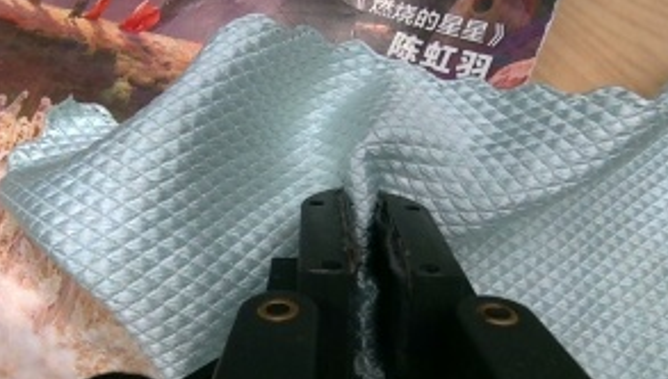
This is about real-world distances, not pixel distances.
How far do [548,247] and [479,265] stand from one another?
14 mm

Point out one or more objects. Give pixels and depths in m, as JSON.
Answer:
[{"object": "pale blue cloth", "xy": [541, 220], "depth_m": 0.100}]

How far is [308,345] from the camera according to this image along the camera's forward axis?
0.060 metres

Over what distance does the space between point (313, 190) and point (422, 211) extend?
0.86 inches

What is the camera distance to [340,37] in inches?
5.46

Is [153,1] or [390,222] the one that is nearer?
[390,222]

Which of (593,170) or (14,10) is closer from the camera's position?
(593,170)

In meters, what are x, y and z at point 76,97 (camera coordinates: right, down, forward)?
(-0.067, -0.024, 0.127)

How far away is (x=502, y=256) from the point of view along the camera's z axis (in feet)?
0.321

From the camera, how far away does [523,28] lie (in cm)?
14.4

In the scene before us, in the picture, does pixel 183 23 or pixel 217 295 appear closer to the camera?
pixel 217 295

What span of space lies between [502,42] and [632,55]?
0.037 m

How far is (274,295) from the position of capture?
0.226 feet

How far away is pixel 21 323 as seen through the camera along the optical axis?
0.108m

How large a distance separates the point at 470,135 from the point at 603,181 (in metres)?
0.030

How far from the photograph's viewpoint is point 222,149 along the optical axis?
9.3cm

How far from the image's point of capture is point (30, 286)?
4.37 inches

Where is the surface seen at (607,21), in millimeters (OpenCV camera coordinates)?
(78, -48, 147)
